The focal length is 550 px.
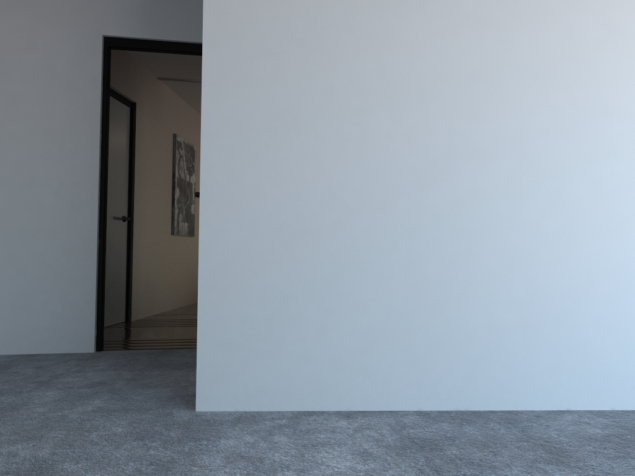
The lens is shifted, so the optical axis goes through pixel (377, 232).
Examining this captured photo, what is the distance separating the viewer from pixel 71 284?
3.53 m

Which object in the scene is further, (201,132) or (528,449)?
(201,132)

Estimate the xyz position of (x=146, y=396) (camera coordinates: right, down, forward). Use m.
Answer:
(-1.05, 0.74, 2.46)

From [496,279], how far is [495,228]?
0.21 metres

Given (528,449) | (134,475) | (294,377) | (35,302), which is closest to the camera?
(134,475)

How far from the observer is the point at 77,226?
3549 mm

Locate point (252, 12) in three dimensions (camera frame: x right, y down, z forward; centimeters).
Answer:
(-53, -93, 231)

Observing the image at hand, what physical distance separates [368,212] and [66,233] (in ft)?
7.68

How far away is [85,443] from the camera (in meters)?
1.85

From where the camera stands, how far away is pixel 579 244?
2.31 meters

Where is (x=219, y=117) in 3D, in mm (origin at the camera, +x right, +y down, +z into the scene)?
(-660, -483, 2286)

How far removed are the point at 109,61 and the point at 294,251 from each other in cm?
237

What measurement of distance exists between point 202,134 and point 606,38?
5.81 ft

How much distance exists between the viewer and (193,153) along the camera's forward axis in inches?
273

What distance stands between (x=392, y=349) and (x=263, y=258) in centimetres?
66

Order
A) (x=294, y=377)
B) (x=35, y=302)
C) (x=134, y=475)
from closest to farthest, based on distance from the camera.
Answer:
(x=134, y=475)
(x=294, y=377)
(x=35, y=302)

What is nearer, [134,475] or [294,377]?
[134,475]

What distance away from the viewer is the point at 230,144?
228 centimetres

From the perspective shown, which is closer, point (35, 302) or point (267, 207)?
point (267, 207)

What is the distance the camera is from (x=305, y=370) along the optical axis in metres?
2.25

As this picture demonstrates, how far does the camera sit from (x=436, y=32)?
7.64 ft

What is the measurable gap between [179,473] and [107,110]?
2.83 metres

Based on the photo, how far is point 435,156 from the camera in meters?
2.31
